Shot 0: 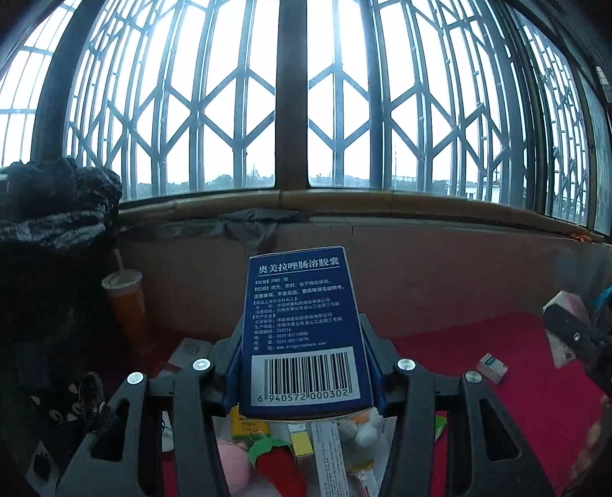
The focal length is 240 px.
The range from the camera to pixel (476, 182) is 24 in.
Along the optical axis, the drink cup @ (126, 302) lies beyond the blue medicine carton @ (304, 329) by 10 in.
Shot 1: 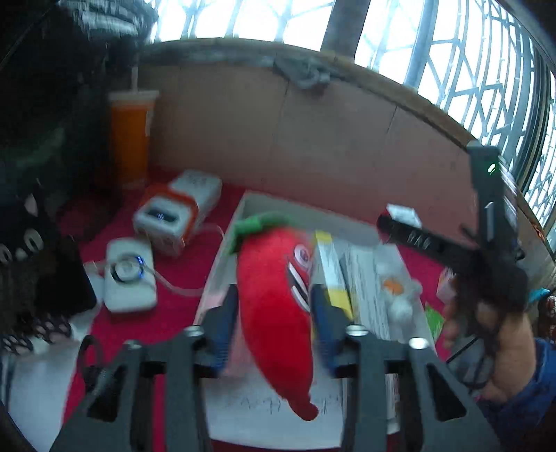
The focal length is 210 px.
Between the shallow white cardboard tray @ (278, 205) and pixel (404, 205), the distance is 12 in.
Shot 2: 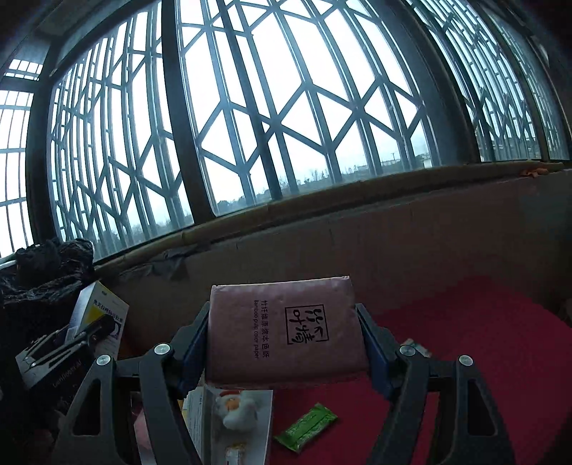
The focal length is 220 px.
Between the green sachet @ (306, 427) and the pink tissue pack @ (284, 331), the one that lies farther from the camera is the green sachet.
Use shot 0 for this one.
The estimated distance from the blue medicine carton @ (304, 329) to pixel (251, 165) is 23 in.
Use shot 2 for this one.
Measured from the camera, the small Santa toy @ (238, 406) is 11 in away.
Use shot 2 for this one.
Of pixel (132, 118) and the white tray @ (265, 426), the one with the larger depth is pixel (132, 118).
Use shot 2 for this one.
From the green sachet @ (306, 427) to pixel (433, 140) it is 35 in.
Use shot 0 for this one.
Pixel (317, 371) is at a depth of 3 in.
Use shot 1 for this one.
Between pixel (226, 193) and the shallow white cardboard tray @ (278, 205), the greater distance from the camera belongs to pixel (226, 193).
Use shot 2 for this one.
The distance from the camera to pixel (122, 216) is 27 in.
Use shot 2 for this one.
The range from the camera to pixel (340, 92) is 23 in.
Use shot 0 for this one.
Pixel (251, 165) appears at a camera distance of 23 in.
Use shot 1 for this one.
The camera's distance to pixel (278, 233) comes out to 4 in.
